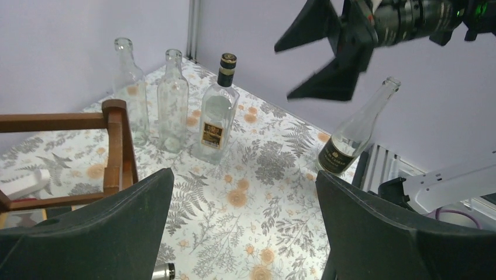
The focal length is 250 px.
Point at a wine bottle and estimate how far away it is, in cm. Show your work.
Location: (345, 146)
Opposite edges: (349, 117), (371, 136)
Size in the image = √((371 - 349)² + (136 - 117)²) = 29 px
Physical size ≈ 6.5 cm
Depth = focal length · physical size / size in the image = 250 · 6.5 / 29 = 56.0 cm
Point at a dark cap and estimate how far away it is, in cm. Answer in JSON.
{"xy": [228, 59], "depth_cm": 44.4}
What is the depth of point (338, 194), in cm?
11.3
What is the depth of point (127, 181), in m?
0.399
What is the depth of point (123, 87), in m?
0.493
